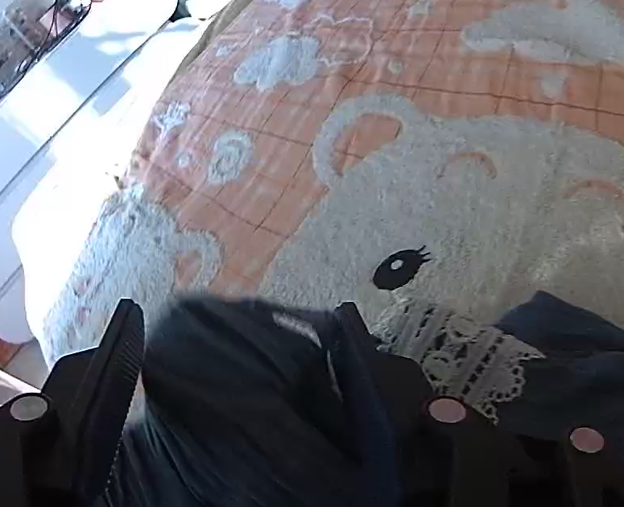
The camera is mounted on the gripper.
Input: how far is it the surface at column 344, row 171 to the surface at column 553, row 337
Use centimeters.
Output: 21.3 cm
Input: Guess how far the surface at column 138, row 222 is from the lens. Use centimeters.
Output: 46.9 cm
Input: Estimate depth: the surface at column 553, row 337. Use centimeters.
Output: 19.6 cm
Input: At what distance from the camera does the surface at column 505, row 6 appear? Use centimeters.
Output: 37.6 cm
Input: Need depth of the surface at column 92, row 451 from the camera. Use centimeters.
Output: 7.1 cm
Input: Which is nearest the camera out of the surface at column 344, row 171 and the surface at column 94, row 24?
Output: the surface at column 344, row 171
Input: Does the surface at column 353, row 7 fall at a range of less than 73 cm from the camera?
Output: yes
